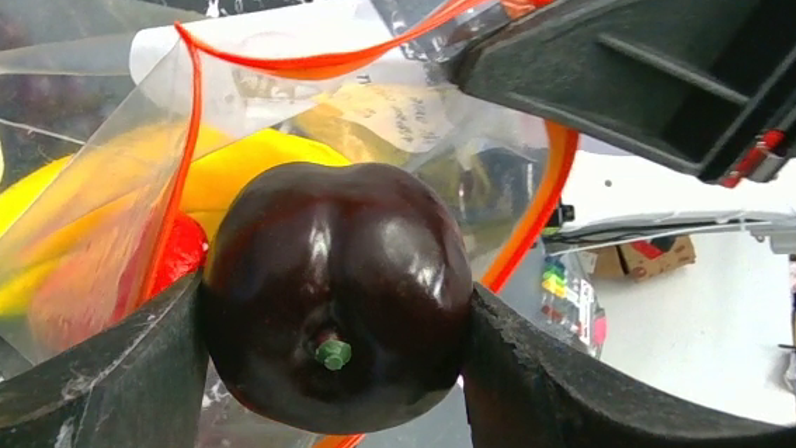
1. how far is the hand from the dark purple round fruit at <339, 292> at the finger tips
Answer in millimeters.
31 millimeters.
